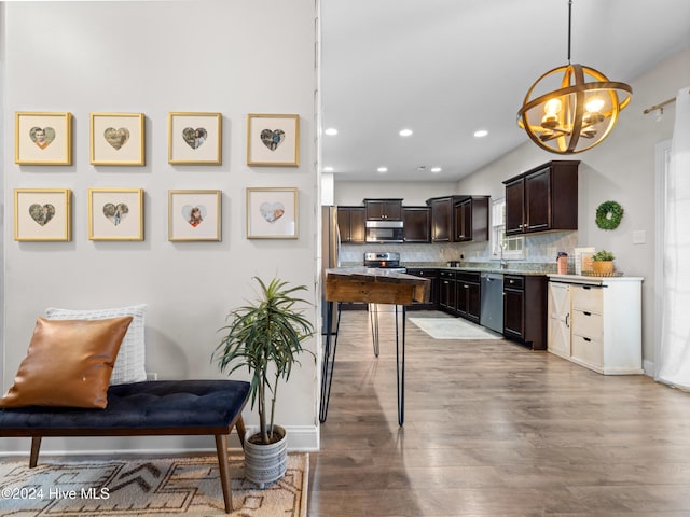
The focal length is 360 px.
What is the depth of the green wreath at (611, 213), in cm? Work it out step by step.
Opposite edges: (609, 200), (609, 230)
Real size ≈ 32.1 cm
Size in the image = 230 - 200 = 30 px
Distance from the camera = focal length × real size / size in the image = 360 × 32.1 / 30 = 385.2 cm
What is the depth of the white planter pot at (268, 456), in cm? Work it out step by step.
Opposite edges: (273, 426), (273, 484)
Real size ≈ 26.7 cm
Size in the image = 484 - 426 = 58 px
Distance from the camera = focal length × real size / size in the image = 360 × 26.7 / 58 = 165.7 cm
